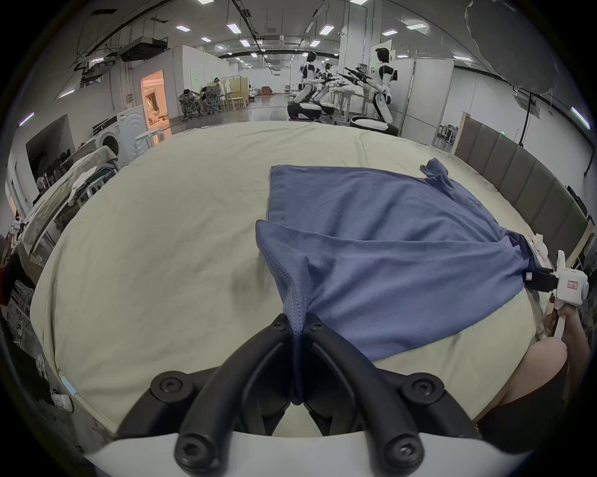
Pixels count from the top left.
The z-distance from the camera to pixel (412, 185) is 0.35 meters.
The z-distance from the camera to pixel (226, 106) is 5.01 meters.
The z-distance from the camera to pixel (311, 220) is 0.24 meters.
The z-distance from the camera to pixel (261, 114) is 4.04 meters.
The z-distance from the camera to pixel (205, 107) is 4.37 meters.
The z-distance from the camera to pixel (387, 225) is 0.24 meters.
